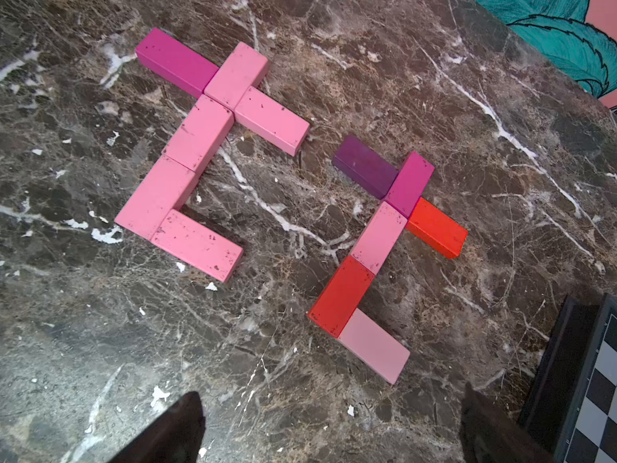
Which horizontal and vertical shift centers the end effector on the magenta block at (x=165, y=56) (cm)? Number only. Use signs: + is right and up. [-14.1, +12.1]
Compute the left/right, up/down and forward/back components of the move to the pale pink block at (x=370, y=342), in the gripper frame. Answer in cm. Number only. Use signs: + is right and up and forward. [+3.2, -8.0, +11.0]
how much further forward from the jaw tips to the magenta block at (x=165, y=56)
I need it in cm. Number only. 20.9
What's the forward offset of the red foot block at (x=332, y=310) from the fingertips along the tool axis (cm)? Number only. 11.9
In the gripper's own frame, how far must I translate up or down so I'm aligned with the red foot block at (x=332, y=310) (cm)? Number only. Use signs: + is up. -5.6
